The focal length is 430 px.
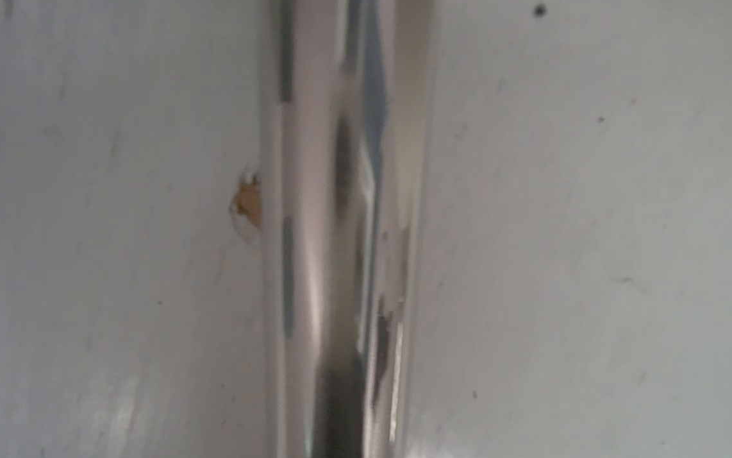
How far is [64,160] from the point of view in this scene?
72mm

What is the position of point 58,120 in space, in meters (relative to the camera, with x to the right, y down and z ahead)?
(-0.054, -0.018, 0.072)

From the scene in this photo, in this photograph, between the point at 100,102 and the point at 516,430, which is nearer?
the point at 100,102

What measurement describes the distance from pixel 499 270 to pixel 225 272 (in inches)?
2.16

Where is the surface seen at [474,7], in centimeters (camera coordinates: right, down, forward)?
(1.8, -3.6, 8.6)

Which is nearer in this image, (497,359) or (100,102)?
(100,102)

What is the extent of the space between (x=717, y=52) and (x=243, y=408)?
0.110m

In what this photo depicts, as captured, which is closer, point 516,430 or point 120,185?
point 120,185

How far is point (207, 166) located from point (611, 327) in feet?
0.290

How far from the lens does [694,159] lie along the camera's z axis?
97 mm

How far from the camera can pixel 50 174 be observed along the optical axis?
0.072m

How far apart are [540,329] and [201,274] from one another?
2.78 inches

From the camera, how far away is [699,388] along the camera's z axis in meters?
0.105

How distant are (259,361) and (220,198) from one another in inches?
1.25

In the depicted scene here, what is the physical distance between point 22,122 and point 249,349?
0.184ft

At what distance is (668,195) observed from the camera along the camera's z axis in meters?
0.097

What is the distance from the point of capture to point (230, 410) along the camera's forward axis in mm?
84

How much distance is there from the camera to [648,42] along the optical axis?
9.2 cm

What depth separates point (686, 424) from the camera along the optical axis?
0.105 meters

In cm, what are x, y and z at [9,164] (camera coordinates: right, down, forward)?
(-6.3, -1.1, 7.0)

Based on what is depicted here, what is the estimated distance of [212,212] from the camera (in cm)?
7.9
